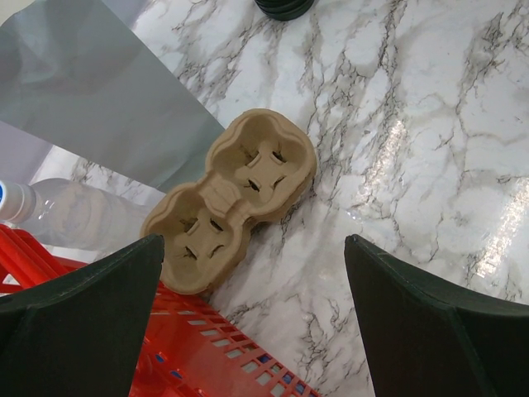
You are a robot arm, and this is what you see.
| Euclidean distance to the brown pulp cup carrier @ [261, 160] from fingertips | 24.5 centimetres. |
